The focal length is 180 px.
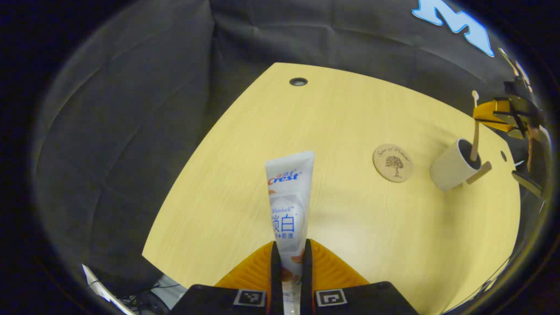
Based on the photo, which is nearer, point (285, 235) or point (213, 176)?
point (285, 235)

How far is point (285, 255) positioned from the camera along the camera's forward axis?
0.350 ft

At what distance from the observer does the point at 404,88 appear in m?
0.497

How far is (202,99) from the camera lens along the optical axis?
72.6cm

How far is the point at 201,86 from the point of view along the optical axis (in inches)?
26.95

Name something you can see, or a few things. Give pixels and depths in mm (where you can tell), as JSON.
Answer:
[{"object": "round wooden coaster", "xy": [392, 162], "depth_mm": 338}, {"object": "thin pale toothbrush", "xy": [474, 147]}, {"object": "pale cup", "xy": [450, 170]}, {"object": "wooden desktop", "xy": [335, 114], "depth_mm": 440}, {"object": "white toothpaste tube", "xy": [288, 196], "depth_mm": 116}]

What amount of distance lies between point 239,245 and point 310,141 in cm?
29.9

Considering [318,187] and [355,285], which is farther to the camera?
[318,187]

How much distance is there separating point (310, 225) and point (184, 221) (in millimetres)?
273

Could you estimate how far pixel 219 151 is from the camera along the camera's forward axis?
0.412m

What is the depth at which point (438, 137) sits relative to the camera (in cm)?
36.0

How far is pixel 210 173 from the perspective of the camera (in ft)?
1.244

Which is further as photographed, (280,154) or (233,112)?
(233,112)

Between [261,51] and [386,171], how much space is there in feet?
2.273

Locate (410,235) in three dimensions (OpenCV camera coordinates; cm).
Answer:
(26.1, 17.8, 24.0)

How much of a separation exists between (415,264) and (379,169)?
261 mm

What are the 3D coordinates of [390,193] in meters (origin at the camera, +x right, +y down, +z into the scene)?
(0.230, 0.084, 0.301)

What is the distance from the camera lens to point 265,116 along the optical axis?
463 millimetres
